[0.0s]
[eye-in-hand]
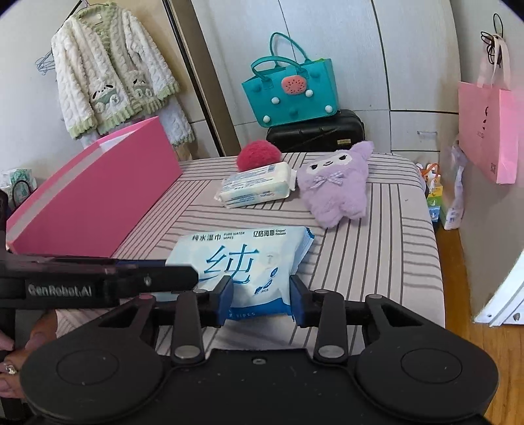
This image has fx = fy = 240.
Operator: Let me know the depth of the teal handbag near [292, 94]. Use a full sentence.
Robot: The camera is separated from the teal handbag near [292, 94] by 71.9 centimetres.
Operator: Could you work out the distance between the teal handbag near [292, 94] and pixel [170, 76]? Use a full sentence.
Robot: As the crow flies, the teal handbag near [292, 94] to pixel [170, 76] is 64.1 centimetres.
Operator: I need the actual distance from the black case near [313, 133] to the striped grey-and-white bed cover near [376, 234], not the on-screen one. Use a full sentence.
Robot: The vector from the black case near [313, 133] to the striped grey-and-white bed cover near [376, 234] has a length of 66.1 centimetres.
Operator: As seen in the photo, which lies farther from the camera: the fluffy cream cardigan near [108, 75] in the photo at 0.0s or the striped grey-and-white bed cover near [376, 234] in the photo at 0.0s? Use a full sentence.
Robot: From the camera's viewpoint, the farther of the fluffy cream cardigan near [108, 75] in the photo at 0.0s and the striped grey-and-white bed cover near [376, 234] in the photo at 0.0s is the fluffy cream cardigan.
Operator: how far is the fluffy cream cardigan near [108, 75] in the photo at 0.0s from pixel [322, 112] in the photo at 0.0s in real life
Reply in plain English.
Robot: Straight-line distance, pixel [322, 112] in the photo at 0.0s to the fluffy cream cardigan near [108, 75] in the photo at 0.0s: 89.0 centimetres.
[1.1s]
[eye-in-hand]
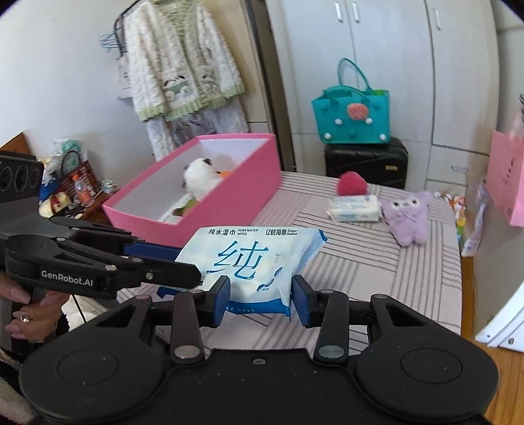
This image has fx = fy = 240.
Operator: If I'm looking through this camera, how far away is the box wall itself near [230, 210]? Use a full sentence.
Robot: The box wall itself near [230, 210] is at a depth of 35.9 centimetres.
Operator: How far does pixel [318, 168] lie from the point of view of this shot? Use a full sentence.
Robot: Looking through the camera, pixel [318, 168] is about 123.4 centimetres away.
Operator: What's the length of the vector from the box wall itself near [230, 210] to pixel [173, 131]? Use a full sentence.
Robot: In the real scene, the box wall itself near [230, 210] and pixel [173, 131] are separated by 91.2 centimetres, point to point.
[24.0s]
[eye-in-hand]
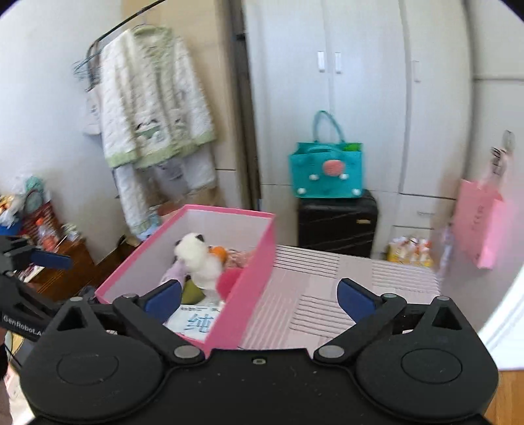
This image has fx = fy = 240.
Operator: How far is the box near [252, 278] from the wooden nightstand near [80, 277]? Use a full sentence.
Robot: The distance separating the box near [252, 278] and the wooden nightstand near [80, 277] is roughly 103.0 centimetres.
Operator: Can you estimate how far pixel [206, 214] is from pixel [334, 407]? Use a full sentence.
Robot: A string stretched from pixel [334, 407] to pixel [206, 214] would measure 49.4 centimetres.
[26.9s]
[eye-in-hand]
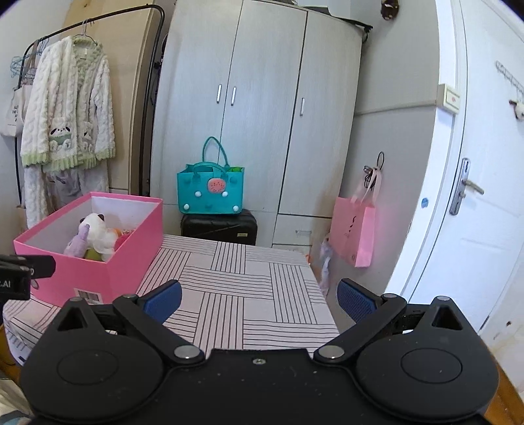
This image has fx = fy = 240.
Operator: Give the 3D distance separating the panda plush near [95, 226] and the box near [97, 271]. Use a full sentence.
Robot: From the panda plush near [95, 226] to the box near [97, 271] it is 22.4 centimetres.
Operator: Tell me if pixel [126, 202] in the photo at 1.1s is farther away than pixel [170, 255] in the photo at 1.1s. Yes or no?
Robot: yes
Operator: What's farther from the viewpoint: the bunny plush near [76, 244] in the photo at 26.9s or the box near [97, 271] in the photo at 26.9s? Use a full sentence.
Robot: Between the bunny plush near [76, 244] in the photo at 26.9s and the box near [97, 271] in the photo at 26.9s, the greater distance from the camera belongs to the bunny plush.
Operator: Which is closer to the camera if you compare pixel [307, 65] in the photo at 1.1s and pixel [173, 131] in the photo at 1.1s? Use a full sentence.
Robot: Between pixel [307, 65] in the photo at 1.1s and pixel [173, 131] in the photo at 1.1s, the one that comes first in depth is pixel [307, 65] in the photo at 1.1s.
